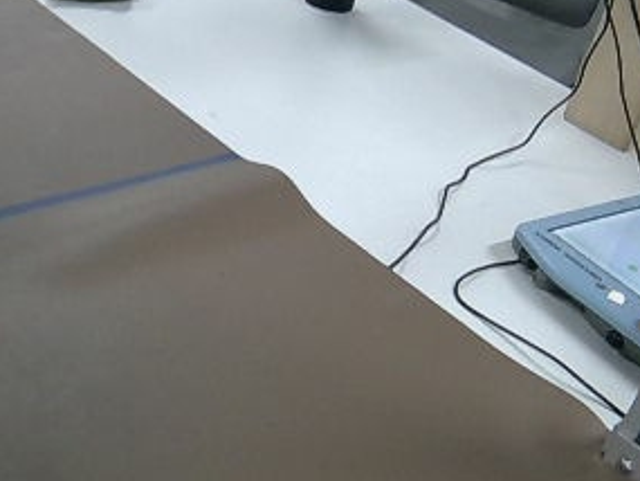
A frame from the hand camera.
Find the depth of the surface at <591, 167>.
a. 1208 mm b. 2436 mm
a
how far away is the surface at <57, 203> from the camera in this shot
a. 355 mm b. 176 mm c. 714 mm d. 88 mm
c
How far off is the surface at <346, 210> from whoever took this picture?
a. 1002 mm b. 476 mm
a
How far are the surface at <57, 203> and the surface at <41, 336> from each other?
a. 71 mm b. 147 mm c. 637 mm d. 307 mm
b
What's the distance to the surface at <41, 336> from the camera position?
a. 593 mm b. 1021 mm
a
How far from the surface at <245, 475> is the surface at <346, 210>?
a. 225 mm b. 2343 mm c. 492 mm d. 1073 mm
c
